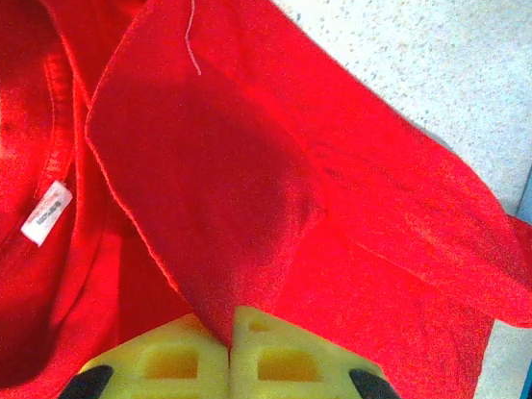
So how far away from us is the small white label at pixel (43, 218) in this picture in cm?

approximately 16.5 centimeters

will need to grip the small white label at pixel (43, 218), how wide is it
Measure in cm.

approximately 1.0 centimeters

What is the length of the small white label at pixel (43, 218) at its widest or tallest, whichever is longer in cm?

approximately 2.7 centimeters

